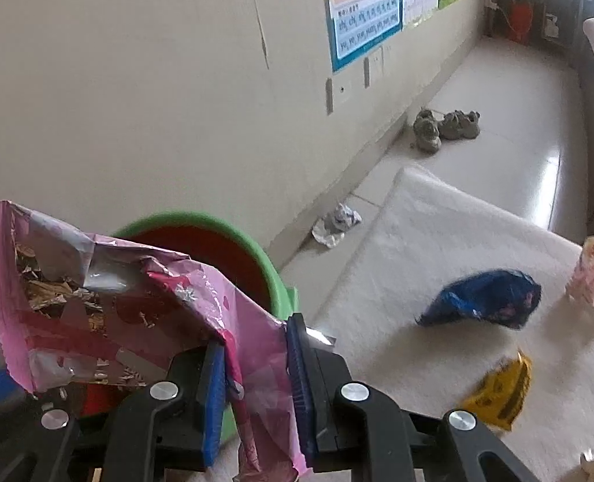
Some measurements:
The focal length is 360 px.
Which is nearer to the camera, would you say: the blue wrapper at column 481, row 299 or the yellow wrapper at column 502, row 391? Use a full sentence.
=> Of the blue wrapper at column 481, row 299 and the yellow wrapper at column 502, row 391, the camera is closer to the yellow wrapper.
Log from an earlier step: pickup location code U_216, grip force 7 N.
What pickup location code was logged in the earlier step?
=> The pickup location code logged was U_216.
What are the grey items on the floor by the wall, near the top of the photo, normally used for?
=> Wearing on the feet
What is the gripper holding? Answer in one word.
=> Wrapper
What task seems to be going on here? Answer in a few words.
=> Putting litter in a bin
